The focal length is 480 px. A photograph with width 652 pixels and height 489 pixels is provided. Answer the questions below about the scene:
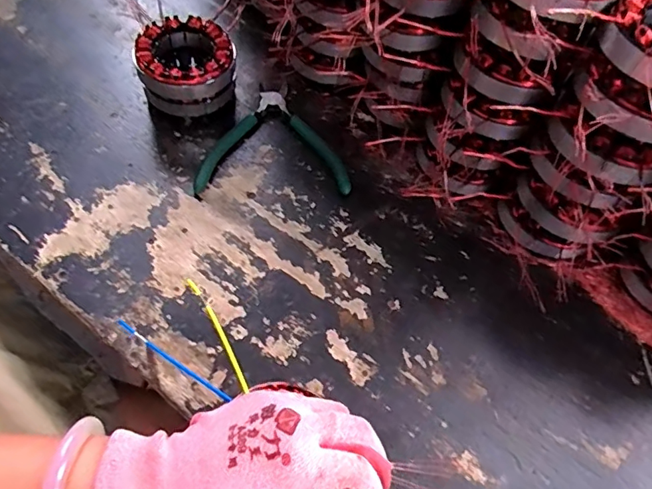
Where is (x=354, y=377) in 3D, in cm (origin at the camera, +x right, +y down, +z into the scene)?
(2.1, 9.8, 35.8)

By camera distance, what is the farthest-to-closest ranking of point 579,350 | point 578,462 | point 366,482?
point 579,350 → point 578,462 → point 366,482

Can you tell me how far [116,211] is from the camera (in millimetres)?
406

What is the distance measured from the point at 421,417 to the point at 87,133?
37.9 centimetres

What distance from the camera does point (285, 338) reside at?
0.37m

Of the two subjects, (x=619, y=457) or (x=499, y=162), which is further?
(x=499, y=162)

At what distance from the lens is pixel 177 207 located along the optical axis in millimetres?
418

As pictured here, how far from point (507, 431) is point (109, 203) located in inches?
14.24

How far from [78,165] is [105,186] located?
0.127ft

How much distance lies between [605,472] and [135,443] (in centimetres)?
31.2

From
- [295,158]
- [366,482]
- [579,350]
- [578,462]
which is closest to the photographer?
[366,482]

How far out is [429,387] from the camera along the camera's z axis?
362 mm

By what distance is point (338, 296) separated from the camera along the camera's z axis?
38.9 centimetres

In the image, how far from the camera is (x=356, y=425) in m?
0.27

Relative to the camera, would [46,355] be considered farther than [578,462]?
Yes

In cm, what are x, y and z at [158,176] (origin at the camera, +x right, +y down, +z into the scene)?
(-15.1, -6.1, 43.0)

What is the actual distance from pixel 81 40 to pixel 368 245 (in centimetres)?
38.0

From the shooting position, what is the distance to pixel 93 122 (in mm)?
448

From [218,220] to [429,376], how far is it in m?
0.21

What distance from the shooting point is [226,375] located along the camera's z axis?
13.73 inches

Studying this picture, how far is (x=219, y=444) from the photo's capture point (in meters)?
0.25

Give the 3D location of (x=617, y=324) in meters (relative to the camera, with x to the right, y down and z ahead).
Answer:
(0.237, 0.064, 0.401)

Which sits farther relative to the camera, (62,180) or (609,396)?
(62,180)
